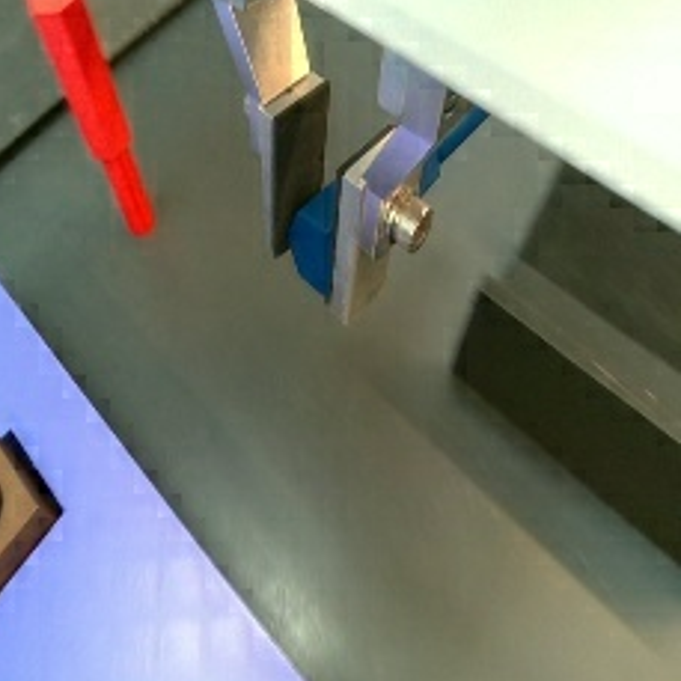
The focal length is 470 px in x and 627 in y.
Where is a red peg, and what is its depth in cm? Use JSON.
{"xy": [57, 10], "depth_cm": 17.7}
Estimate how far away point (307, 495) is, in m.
0.200
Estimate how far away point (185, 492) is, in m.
0.204
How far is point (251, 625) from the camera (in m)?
0.132
